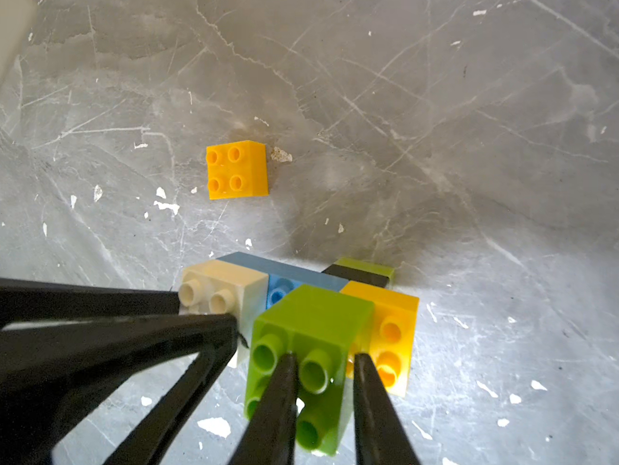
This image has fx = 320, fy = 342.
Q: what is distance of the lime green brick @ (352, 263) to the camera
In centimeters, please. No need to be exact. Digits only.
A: 17
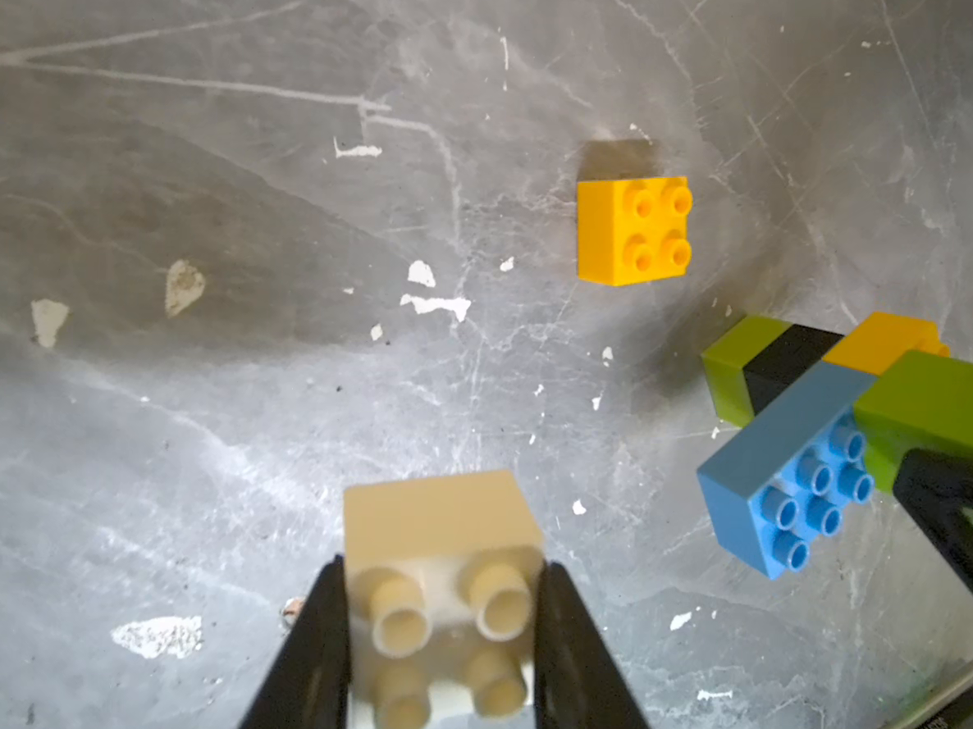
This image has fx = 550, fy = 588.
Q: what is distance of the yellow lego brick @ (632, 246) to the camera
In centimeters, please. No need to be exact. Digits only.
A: 17
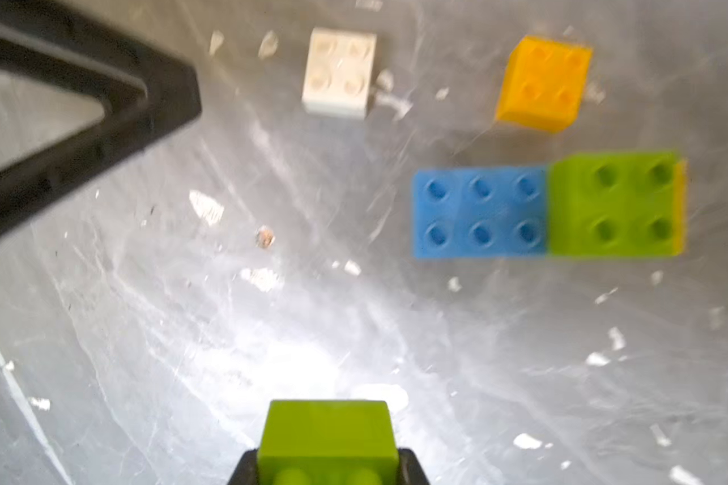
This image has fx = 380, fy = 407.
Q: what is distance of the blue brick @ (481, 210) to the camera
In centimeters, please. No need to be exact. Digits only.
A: 14
